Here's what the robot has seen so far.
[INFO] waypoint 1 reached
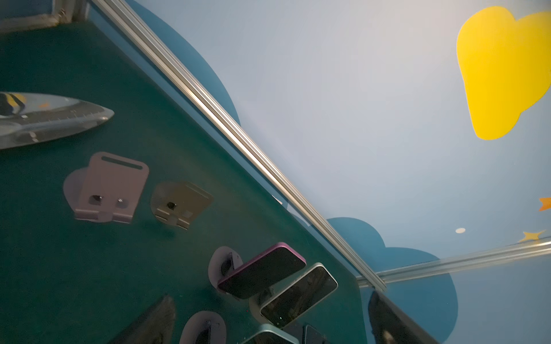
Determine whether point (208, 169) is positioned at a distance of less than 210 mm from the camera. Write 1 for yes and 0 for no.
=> 0
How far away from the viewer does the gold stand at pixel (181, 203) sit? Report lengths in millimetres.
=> 300 mm
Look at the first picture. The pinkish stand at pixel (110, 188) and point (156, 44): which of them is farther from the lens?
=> point (156, 44)
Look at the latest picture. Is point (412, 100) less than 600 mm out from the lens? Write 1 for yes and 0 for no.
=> 1
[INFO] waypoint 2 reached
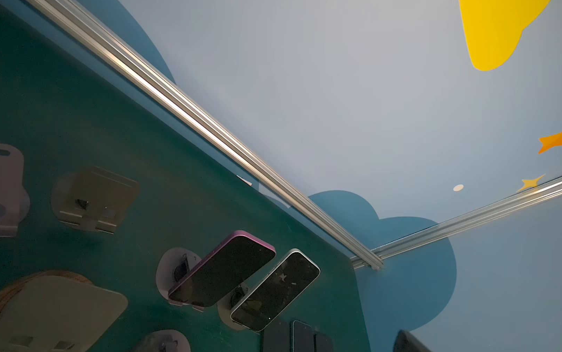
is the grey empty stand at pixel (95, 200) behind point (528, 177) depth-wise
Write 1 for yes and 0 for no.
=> 0
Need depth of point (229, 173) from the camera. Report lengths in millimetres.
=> 563 mm
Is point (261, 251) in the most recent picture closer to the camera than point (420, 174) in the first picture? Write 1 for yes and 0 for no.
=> 1
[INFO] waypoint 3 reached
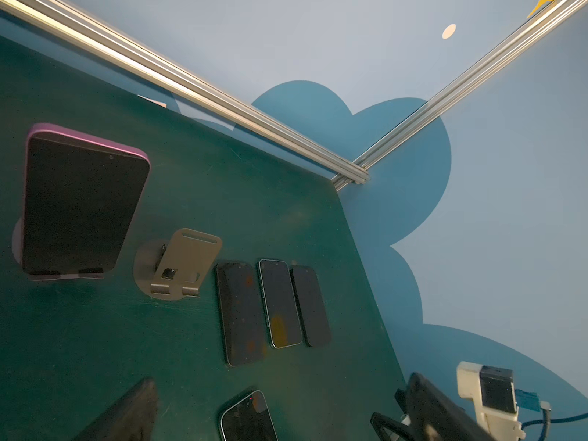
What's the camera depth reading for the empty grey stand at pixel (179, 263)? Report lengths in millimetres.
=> 268 mm
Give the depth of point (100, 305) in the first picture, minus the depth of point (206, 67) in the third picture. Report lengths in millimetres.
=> -203 mm
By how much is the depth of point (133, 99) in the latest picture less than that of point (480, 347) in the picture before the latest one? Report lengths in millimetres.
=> 151 mm
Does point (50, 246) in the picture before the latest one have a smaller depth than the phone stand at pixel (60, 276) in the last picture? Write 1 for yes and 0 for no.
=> 0
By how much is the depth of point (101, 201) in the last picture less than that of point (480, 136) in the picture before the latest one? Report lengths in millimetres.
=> 348 mm
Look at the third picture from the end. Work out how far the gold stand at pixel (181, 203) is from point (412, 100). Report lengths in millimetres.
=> 469 mm
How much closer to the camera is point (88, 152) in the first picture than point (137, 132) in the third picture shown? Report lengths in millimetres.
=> 105 mm
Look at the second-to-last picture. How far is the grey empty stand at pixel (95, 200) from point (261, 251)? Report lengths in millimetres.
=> 193 mm
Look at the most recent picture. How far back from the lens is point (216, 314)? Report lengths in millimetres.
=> 344 mm
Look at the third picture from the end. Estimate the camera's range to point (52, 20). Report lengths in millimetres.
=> 327 mm
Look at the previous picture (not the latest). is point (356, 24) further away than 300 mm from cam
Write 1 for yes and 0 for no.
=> 1
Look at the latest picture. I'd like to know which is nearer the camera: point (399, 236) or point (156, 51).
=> point (156, 51)
